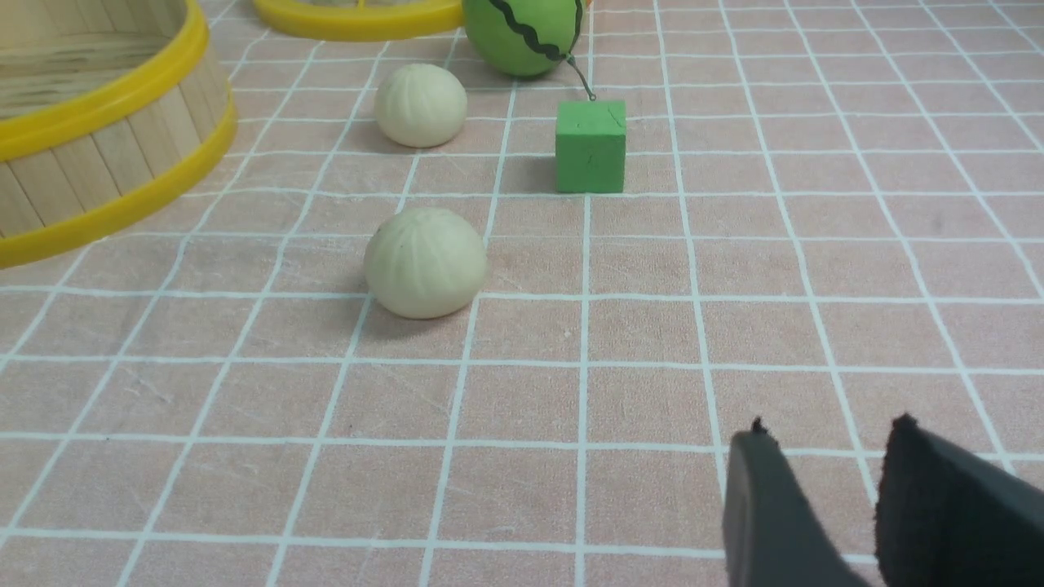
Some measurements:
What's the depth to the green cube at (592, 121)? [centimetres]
39 cm.
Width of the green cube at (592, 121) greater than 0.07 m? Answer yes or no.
No.
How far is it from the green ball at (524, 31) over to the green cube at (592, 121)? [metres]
0.10 m.
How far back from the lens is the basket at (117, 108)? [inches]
14 in.
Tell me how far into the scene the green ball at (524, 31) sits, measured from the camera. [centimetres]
45 cm.
